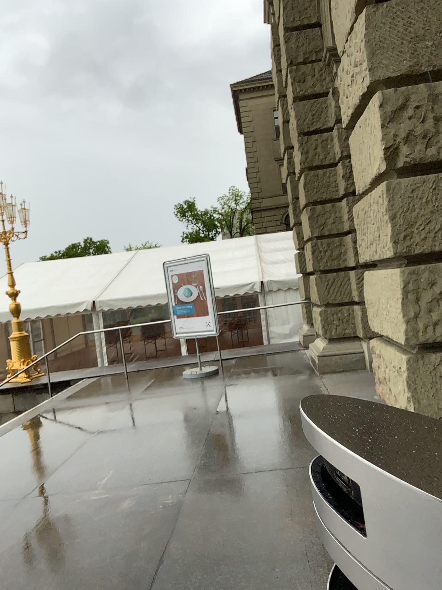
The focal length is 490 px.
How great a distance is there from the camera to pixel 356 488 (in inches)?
28.9

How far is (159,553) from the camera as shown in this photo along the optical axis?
2.83 m

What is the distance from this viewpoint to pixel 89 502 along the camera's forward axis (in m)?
3.66

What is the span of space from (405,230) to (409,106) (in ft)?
2.28

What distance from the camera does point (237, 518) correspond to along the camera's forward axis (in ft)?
10.2

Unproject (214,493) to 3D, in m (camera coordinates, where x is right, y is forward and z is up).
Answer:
(-0.06, 3.52, -1.43)

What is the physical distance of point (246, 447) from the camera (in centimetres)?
435

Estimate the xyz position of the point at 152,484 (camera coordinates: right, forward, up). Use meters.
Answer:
(-0.55, 3.85, -1.49)

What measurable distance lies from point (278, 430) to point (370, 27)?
3.37m

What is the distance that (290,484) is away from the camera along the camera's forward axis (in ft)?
11.5

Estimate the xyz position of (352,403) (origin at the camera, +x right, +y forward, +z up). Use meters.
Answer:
(0.23, 0.86, -0.19)

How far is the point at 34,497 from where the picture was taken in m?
3.97

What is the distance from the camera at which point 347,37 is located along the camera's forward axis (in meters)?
3.28

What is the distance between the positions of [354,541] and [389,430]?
0.62ft

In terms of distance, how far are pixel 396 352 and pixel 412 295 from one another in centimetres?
37

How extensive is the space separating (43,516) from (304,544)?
1.94m

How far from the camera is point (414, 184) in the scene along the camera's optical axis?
277 cm
